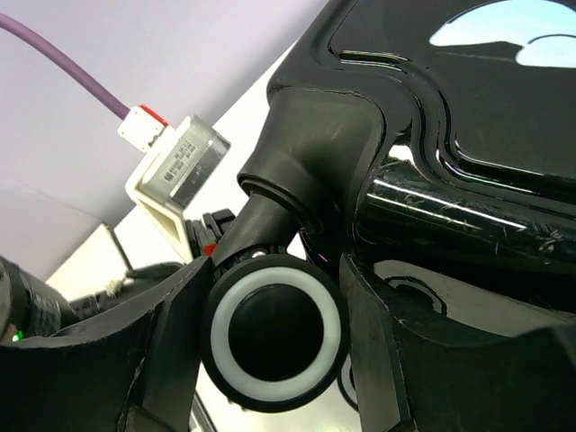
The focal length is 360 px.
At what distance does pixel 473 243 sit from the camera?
0.09m

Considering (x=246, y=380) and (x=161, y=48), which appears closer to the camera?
(x=246, y=380)

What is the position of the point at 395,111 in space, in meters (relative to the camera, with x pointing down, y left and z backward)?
(-0.033, -0.033, -0.110)

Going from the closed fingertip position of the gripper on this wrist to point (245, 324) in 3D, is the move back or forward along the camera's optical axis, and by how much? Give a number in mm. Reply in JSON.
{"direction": "back", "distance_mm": 37}

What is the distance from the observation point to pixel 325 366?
110mm

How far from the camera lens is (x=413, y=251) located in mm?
98

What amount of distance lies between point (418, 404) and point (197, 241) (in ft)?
0.42

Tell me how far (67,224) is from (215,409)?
15.81 inches

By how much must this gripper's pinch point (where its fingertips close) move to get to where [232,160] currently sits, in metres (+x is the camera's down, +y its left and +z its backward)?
(-0.102, 0.077, -0.362)

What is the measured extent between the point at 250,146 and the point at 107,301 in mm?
359

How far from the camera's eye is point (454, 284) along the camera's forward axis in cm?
9.7

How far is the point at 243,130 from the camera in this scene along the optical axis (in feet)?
1.75

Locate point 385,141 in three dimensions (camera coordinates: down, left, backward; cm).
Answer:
(-2.3, -2.9, -10.7)

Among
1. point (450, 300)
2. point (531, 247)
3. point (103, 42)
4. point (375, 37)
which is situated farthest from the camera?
point (103, 42)

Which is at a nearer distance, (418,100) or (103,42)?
(418,100)

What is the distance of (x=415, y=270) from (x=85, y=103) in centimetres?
53.8

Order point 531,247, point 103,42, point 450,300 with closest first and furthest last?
point 531,247 → point 450,300 → point 103,42

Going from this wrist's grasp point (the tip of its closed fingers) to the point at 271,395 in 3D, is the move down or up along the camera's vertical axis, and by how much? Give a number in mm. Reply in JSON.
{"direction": "down", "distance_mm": 35}

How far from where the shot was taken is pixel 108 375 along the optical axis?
62mm

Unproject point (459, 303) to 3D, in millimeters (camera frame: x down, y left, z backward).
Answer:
(24, -48, -101)

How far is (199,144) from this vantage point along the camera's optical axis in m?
0.16

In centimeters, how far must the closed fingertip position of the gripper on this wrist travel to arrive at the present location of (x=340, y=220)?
3.8

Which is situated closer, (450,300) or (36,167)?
(450,300)

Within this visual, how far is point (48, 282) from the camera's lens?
22.78 inches

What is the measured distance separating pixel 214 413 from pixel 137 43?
0.48 meters

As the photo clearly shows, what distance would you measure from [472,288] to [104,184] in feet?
1.95

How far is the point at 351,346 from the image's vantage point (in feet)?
0.42
